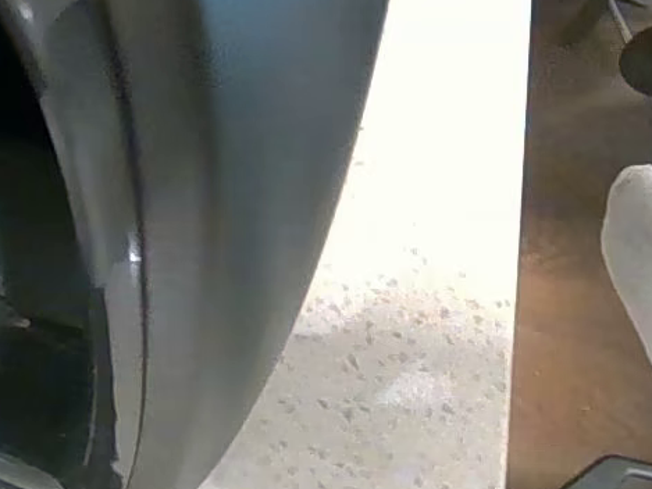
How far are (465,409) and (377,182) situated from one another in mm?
95

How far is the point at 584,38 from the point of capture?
5.290ft

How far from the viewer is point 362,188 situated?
0.351 meters

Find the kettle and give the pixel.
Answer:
[173,11]

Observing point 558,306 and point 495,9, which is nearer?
point 495,9

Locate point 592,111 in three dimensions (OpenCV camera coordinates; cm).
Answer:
(42.5, -21.6, 153.9)

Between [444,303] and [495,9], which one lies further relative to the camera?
[495,9]

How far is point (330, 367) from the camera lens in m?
0.302

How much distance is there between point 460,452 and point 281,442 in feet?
0.193

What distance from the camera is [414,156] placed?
36.7 centimetres

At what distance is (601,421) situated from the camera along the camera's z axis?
1277 mm

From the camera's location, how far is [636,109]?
1562mm

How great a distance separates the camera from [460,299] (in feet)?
1.095

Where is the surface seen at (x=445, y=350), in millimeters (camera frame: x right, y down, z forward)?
(40, 36, 318)

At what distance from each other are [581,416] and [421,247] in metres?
1.006

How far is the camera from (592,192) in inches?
57.40

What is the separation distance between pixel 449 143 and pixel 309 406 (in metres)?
0.137
